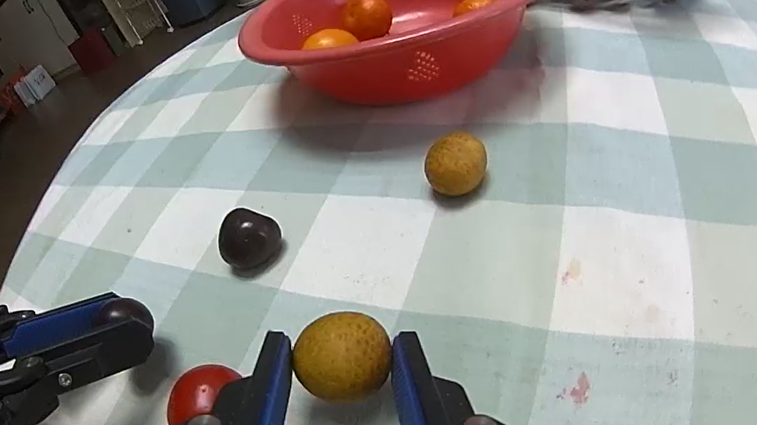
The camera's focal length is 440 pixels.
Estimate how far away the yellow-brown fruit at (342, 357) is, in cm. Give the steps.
Actual span ≈ 2.6 cm
Edges: (342, 311), (342, 403)
Span in pixels = 403 - 311 = 92 px
Distance = focal length * actual span / span in pixels = 440 * 2.6 / 92 = 12.4 cm
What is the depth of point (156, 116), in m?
0.358
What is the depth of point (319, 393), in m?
0.119
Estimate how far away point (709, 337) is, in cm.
10.4
